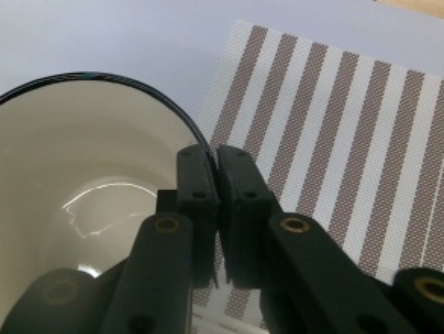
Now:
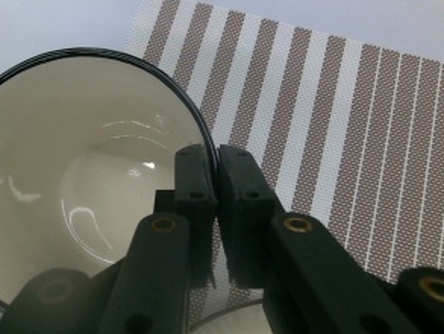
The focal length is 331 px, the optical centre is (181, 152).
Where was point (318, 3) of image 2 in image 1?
[398, 38]
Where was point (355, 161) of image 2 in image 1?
[430, 189]
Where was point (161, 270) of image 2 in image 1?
on the gripper
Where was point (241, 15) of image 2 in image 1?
[324, 47]
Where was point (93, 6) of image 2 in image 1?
[187, 33]
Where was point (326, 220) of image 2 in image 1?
[401, 243]
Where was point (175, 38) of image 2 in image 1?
[261, 65]
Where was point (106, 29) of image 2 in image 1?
[199, 54]
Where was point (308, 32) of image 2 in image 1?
[387, 65]
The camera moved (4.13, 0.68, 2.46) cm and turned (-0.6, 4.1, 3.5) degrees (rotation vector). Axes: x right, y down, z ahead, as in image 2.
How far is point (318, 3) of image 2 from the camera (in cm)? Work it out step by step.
In image 1: (398, 38)
Lens distortion: small
With the camera's turn undone = (398, 38) rotated by (0.6, -4.1, -3.5) degrees = (359, 27)
Parallax in x = 359 − 318 = 41 px
Pixels from centre = 359 − 181 = 178 px
Depth = (focal length × move right − pixels from centre × move ahead) ÷ parallax = (331 × 4.13 − 178 × 2.46) ÷ 41 = (1367.03 − 437.88) ÷ 41 = 929.15 ÷ 41 = 22.7 cm
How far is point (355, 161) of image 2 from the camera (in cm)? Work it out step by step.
In image 1: (430, 189)
Lens distortion: small
With the camera's turn undone = (430, 189) rotated by (0.6, -4.1, -3.5) degrees = (396, 170)
Parallax in x = 396 − 355 = 41 px
Pixels from centre = 396 − 181 = 215 px
Depth = (focal length × move right − pixels from centre × move ahead) ÷ parallax = (331 × 4.13 − 215 × 2.46) ÷ 41 = (1367.03 − 528.9) ÷ 41 = 838.13 ÷ 41 = 20.4 cm
